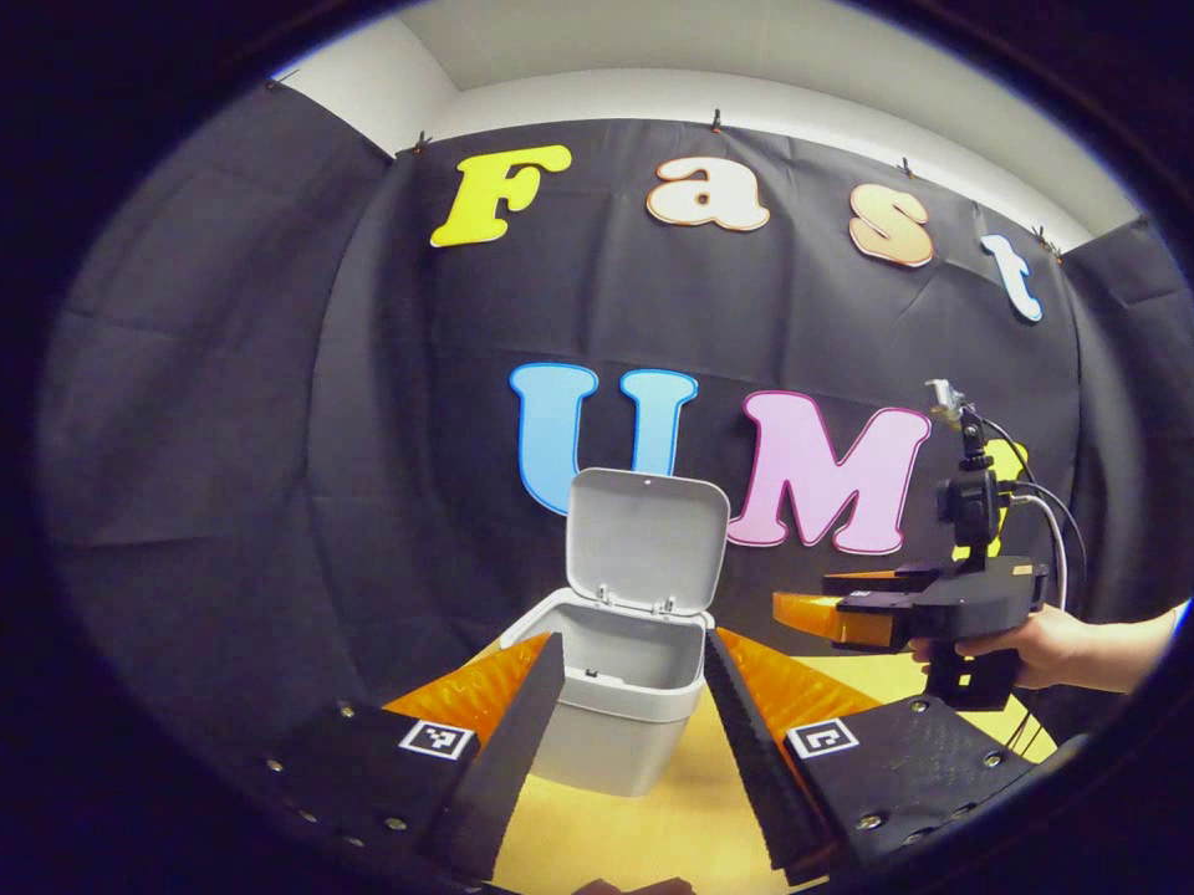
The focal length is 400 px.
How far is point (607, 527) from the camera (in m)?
0.488
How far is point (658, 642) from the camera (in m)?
0.497
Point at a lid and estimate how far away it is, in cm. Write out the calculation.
Pixel: (649, 520)
Opposite edges: (567, 531), (723, 552)
Size in the image = sqrt((723 - 567)^2 + (552 - 531)^2) = 157 px
Real size ≈ 19.9 cm
Depth = focal length * real size / size in the image = 400 * 19.9 / 157 = 50.7 cm
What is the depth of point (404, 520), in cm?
80.6
